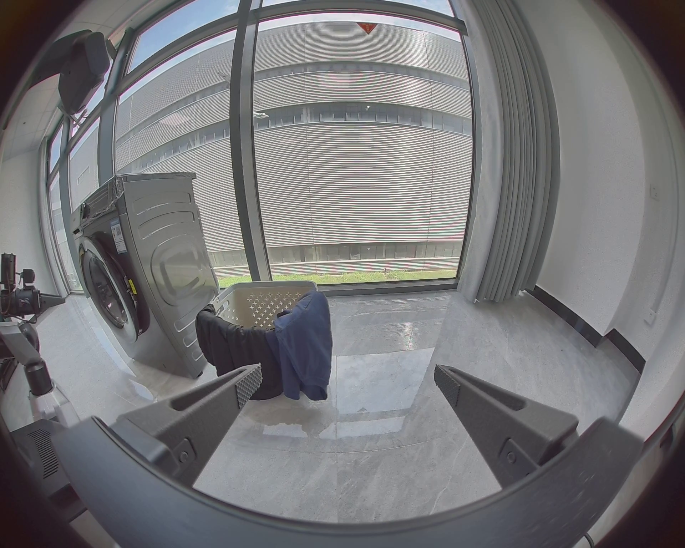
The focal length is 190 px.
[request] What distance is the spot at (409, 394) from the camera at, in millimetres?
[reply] 603 millimetres
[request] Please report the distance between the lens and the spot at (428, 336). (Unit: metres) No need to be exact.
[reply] 0.88 metres
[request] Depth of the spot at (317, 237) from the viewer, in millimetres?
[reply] 1200 millimetres
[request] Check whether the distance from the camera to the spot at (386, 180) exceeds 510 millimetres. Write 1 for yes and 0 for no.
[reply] 1
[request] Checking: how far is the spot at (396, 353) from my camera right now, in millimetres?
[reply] 800 millimetres
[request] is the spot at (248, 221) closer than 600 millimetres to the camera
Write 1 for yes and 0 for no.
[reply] 0
